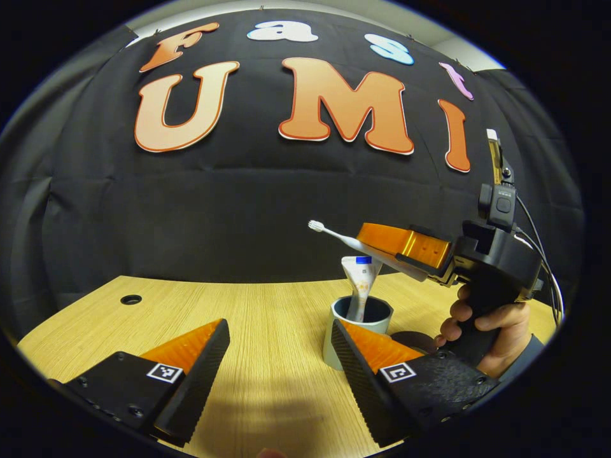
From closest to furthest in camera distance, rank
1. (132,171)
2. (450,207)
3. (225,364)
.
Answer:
(225,364) → (132,171) → (450,207)

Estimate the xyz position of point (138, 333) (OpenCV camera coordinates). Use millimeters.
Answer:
(-295, 218, 229)

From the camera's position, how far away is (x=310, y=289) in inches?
20.56

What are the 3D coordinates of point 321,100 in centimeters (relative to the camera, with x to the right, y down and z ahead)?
(5.5, -38.2, 43.9)

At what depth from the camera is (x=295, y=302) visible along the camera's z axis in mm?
452

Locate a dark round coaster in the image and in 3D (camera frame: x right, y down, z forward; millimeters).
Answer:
(415, 340), at (208, 221, 275)

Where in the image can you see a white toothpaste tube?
(360, 280)

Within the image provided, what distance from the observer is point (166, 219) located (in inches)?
18.23

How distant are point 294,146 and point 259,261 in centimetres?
35.2

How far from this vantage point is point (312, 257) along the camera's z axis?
1.802ft

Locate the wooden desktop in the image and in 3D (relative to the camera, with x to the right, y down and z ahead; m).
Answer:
(263, 305), at (-0.091, 0.197, 0.428)

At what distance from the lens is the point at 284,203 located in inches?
19.69

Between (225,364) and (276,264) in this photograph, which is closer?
(225,364)

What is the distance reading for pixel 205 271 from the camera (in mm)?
516

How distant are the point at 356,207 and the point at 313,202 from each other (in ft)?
0.391

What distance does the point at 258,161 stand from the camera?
0.464 m

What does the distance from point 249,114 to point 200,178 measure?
225mm

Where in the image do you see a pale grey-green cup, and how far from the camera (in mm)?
(328, 352), 238 mm

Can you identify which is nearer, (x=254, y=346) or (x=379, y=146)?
(x=254, y=346)

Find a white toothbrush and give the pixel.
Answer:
(337, 235)

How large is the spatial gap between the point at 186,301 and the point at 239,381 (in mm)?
286

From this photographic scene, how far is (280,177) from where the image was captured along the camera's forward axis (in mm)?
483
